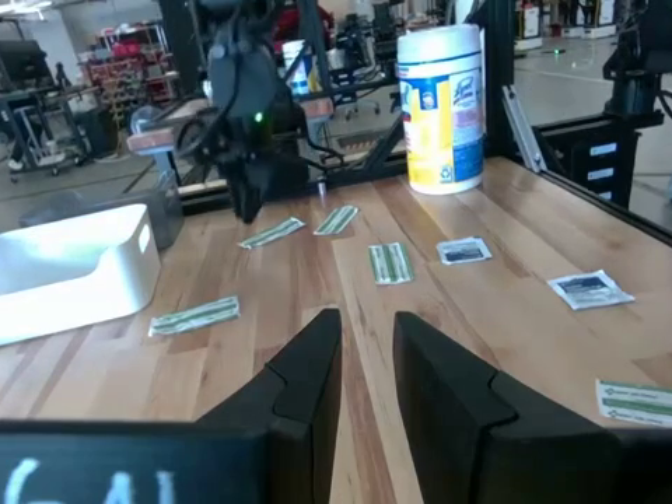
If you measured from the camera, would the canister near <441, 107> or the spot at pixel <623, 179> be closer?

the canister near <441, 107>

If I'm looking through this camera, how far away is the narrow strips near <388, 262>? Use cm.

roughly 49.7 centimeters

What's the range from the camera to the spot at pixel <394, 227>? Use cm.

roughly 57.3 centimeters

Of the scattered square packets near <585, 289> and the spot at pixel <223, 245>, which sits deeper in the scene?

the spot at pixel <223, 245>

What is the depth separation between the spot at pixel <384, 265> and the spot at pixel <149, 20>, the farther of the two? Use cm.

roughly 404.0 centimeters

